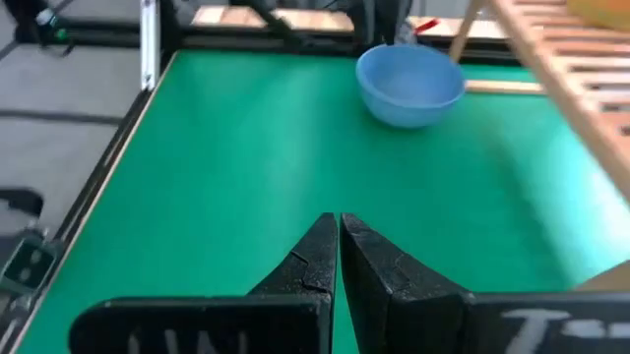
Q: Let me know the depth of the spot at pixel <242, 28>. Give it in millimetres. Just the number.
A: 626
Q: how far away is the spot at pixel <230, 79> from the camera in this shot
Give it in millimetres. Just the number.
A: 540
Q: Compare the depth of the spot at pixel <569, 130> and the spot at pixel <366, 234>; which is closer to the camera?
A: spot at pixel <366, 234>
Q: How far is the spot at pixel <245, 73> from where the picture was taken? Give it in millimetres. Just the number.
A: 552
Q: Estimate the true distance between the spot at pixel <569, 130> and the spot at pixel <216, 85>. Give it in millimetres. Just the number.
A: 563
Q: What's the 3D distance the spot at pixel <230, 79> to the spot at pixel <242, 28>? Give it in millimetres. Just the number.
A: 154
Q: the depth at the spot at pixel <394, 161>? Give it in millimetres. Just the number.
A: 431
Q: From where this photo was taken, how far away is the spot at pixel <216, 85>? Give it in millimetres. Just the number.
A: 528
